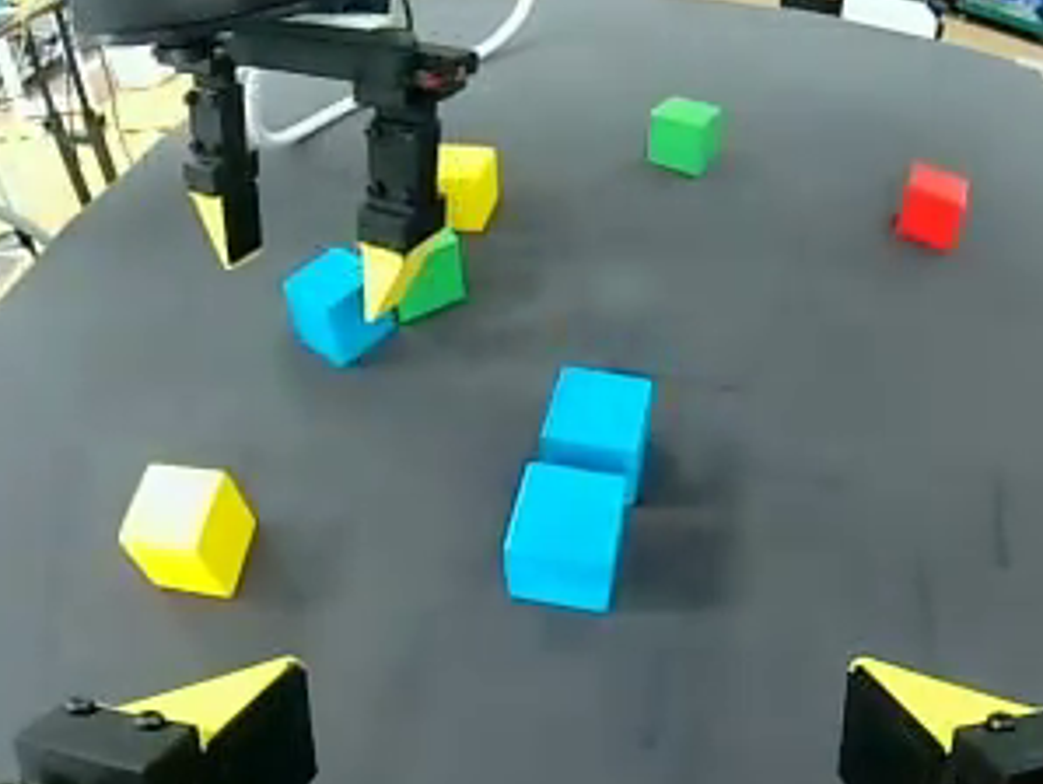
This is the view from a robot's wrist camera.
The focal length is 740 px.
open gripper how much for the blue cube at (568, 516) (inches)? Answer: 1.2 inches
Tell me how far into the scene the red cube at (936, 201) sits, measured from the camera. (Unit: inches) Answer: 13.0 inches
The yellow cube at (187, 526) and the green cube at (687, 124): which is further from the camera? Answer: the green cube
Tell me the distance from the viewpoint to the blue cube at (568, 516). (Unit: inches) Answer: 7.9 inches
